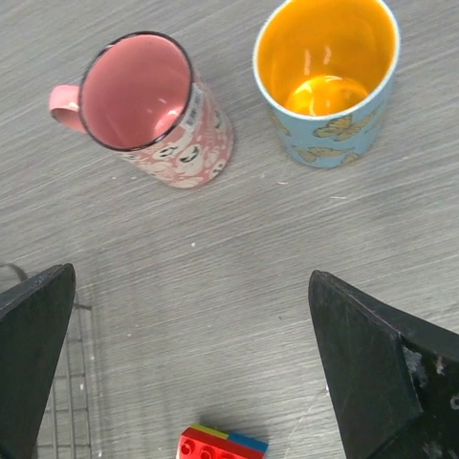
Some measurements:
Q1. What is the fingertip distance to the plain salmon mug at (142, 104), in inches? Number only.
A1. 8.8

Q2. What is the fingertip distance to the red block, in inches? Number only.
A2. 8.6

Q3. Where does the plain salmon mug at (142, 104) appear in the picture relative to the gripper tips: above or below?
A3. above

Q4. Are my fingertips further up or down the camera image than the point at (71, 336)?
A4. up

